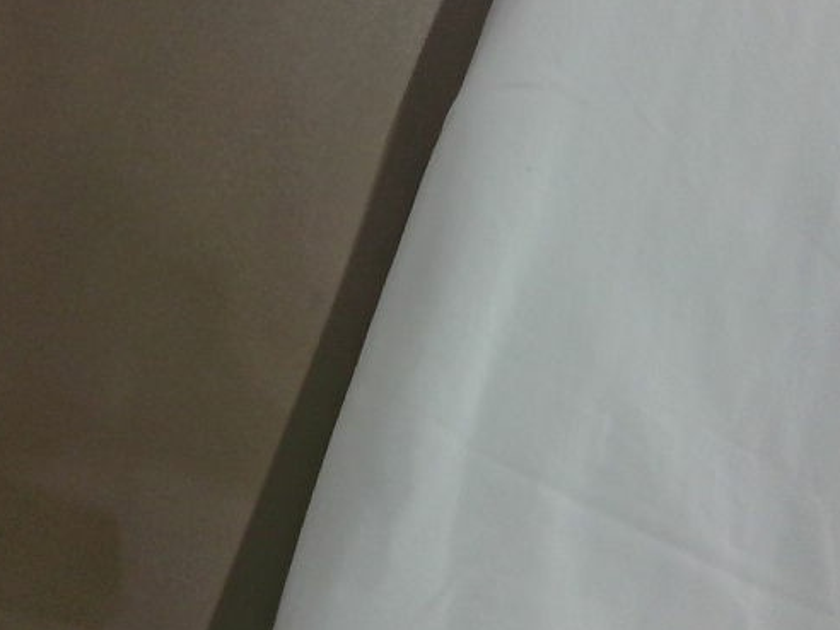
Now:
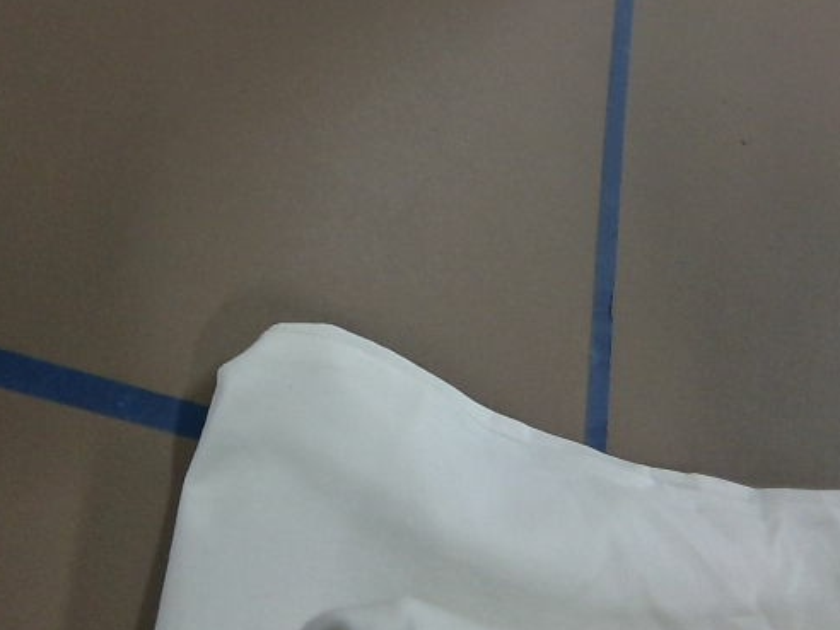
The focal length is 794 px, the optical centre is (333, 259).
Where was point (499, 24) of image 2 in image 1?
out of view
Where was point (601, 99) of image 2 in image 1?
out of view
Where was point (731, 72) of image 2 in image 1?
out of view
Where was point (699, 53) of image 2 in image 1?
out of view
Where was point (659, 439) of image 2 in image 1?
out of view
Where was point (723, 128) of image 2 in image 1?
out of view
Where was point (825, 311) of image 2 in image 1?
out of view
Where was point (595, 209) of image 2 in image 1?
out of view
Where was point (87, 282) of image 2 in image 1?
out of view
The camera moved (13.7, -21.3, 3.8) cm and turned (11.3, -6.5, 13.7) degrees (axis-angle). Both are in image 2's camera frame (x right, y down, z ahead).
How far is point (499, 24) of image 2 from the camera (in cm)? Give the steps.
Same point in image 1: out of view, so can't triangulate
Depth ≈ 32.6 cm
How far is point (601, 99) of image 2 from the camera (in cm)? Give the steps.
Same point in image 1: out of view, so can't triangulate
Depth ≈ 33.7 cm
